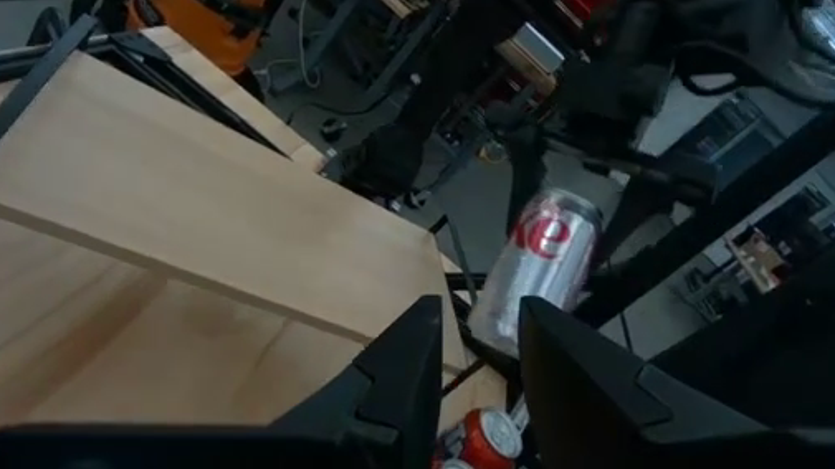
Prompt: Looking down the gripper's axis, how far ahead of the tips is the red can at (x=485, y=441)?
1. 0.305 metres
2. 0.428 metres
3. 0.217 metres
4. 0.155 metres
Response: 1

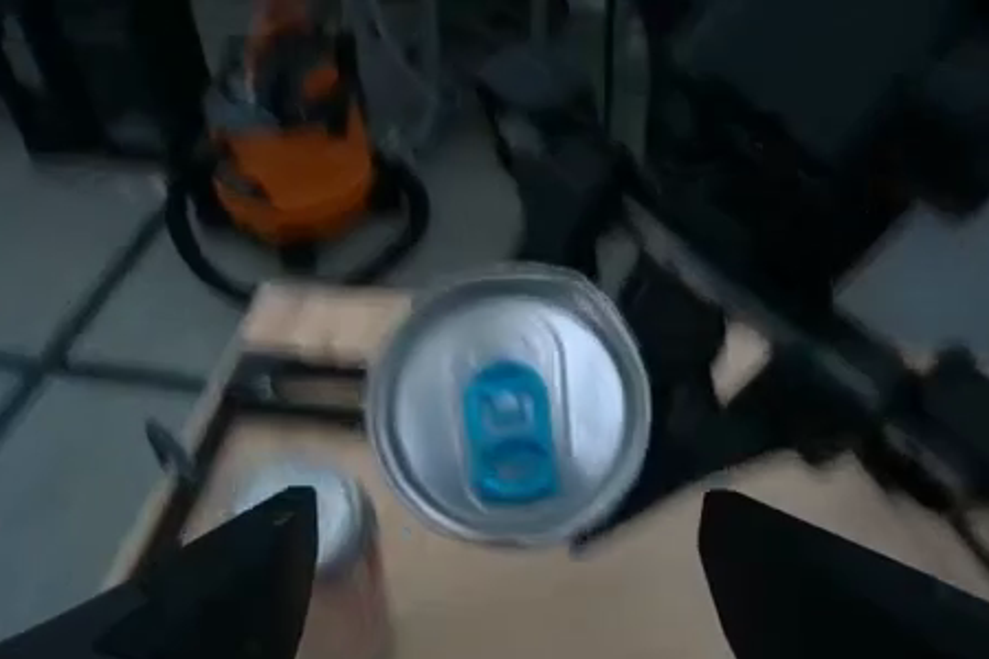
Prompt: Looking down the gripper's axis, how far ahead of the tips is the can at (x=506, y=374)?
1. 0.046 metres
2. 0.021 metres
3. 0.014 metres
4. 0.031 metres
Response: 4

